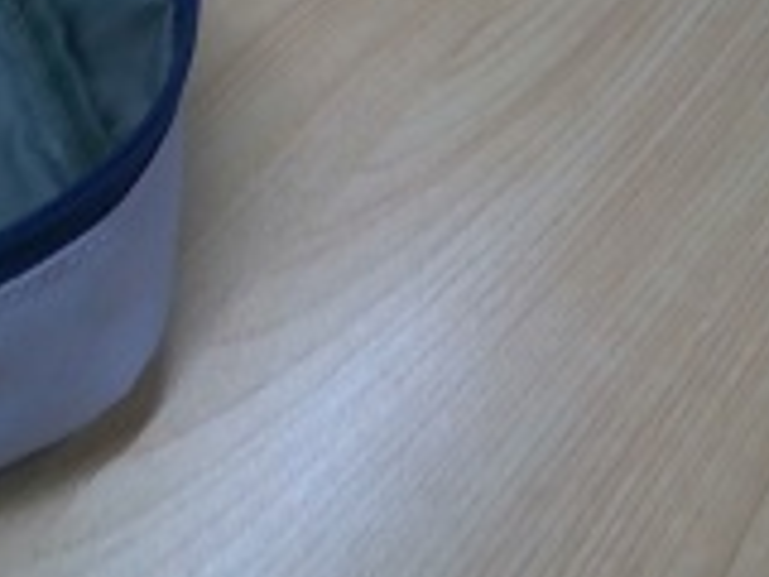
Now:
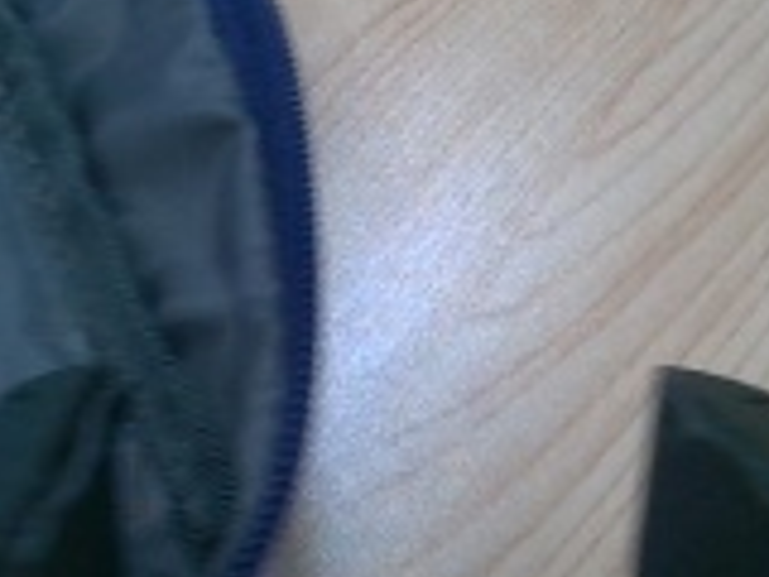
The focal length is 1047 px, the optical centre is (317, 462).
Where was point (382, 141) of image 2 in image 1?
[304, 69]
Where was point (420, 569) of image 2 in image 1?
[321, 310]
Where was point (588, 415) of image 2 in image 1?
[435, 225]
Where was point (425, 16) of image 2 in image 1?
out of view
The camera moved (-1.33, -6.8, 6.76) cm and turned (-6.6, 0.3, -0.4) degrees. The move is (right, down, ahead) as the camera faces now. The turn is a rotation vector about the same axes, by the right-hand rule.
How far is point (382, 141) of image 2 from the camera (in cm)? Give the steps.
Match in image 1: (304, 69)
Lens distortion: small
Corrected for the turn = (304, 69) rotated by (6.6, -0.3, 0.4) degrees = (301, -76)
Shift in y = -76 − 141 = -217 px
Pixels from centre = -76 − 462 = -538 px
Depth = (focal length × move down − pixels from centre × move ahead) ÷ shift = (1047 × (-6.8) − (-538) × 6.76) ÷ (-217) = (-7119.6 − (-3636.88)) ÷ (-217) = -3482.72 ÷ (-217) = 16.0 cm
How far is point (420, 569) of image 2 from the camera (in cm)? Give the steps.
Match in image 1: (321, 310)
Lens distortion: small
Corrected for the turn = (321, 310) rotated by (6.6, -0.3, 0.4) degrees = (317, 184)
Shift in y = 184 − 569 = -385 px
Pixels from centre = 184 − 462 = -278 px
Depth = (focal length × move down − pixels from centre × move ahead) ÷ shift = (1047 × (-6.8) − (-278) × 6.76) ÷ (-385) = (-7119.6 − (-1879.28)) ÷ (-385) = -5240.32 ÷ (-385) = 13.6 cm
